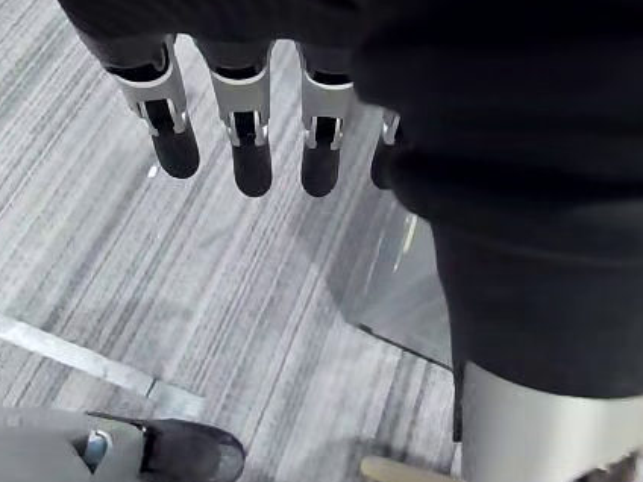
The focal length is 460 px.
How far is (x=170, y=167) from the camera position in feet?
0.587

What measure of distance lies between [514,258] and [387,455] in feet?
1.719

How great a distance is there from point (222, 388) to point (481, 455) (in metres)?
0.481

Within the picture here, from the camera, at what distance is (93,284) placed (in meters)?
0.536

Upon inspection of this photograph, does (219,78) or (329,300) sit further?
(329,300)

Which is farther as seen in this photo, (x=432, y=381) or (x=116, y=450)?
(x=432, y=381)

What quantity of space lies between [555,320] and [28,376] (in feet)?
1.870

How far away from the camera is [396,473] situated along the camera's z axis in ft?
1.581

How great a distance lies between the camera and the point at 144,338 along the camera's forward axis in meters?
0.522

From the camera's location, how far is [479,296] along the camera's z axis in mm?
62

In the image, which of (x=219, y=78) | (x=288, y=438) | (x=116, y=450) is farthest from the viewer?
(x=288, y=438)

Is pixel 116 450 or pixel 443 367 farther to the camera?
pixel 443 367

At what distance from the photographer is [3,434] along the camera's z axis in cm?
20.0

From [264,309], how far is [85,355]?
19.8 cm

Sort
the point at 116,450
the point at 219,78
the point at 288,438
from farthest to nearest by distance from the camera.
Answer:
the point at 288,438 > the point at 116,450 > the point at 219,78

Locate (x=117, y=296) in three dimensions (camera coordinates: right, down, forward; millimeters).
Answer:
(-234, 64, 534)

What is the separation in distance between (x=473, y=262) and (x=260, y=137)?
126 millimetres

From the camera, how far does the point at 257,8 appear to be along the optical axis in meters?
0.074

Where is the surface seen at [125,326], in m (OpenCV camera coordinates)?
(-0.222, 0.097, 0.524)

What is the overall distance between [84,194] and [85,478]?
1.362ft

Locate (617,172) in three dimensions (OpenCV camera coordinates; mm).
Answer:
(32, -7, 48)

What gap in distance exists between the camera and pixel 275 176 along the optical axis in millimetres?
613

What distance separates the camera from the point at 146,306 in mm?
534
